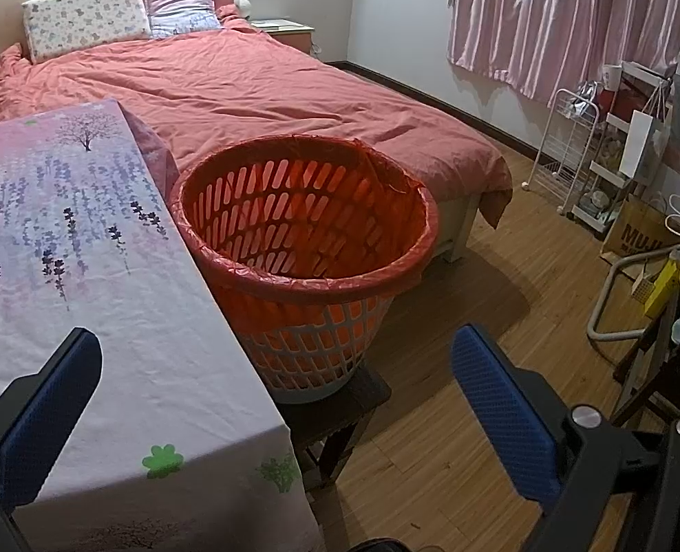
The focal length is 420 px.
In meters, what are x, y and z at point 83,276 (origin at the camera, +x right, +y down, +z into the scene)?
(-0.192, 0.006, 0.280)

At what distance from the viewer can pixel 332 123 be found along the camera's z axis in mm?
1148

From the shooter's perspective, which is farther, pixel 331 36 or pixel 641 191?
pixel 331 36

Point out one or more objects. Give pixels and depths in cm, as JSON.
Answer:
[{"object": "basket", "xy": [307, 258], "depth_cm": 60.5}]

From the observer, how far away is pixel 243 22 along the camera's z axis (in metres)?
1.957

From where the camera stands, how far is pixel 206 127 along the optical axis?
3.390ft

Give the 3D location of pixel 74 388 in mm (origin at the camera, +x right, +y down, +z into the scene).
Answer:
(-62, 30, 86)

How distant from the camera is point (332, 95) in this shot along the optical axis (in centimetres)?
132.0

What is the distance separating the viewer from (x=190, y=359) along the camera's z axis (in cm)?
25.0

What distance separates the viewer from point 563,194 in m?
1.885

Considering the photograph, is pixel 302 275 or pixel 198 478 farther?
pixel 302 275

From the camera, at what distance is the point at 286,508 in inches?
11.24

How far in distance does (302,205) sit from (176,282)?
290mm

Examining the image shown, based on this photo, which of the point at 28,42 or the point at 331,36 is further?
the point at 331,36

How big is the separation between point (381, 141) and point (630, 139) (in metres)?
1.112

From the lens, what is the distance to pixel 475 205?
1.318 metres

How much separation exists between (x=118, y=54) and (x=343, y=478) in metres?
1.875

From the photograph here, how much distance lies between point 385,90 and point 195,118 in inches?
27.68
